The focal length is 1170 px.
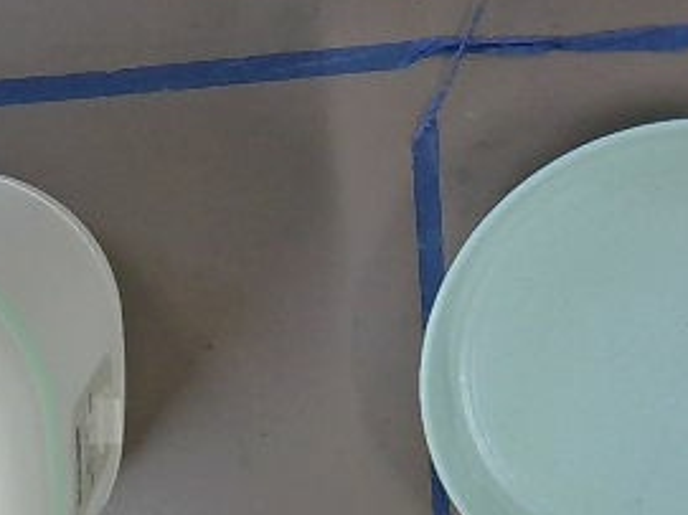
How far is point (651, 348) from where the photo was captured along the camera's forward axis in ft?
1.529

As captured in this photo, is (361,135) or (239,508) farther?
(239,508)

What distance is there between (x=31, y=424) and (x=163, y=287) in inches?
6.40

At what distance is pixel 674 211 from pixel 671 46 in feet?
0.201

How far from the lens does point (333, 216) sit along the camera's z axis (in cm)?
46.4

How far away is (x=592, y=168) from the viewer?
44.1cm

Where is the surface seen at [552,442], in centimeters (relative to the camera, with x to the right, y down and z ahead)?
(8.4, 7.5, 47.4)

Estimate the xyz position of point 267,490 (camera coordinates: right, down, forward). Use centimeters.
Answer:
(-3.2, 9.9, 49.1)

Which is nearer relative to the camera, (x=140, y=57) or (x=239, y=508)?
(x=140, y=57)

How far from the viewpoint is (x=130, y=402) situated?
19.03 inches

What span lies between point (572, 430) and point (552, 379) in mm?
23

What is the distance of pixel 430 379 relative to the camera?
0.456 meters

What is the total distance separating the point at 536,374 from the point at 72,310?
190 millimetres

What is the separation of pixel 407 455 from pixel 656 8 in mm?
199

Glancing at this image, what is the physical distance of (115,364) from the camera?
43.5 cm

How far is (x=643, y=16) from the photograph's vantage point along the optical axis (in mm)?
445

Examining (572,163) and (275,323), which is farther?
(275,323)

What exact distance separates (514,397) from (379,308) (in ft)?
0.210

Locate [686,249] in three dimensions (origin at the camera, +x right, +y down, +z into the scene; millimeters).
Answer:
(131, -3, 456)

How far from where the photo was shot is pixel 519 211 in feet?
1.456

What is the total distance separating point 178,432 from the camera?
1.593ft
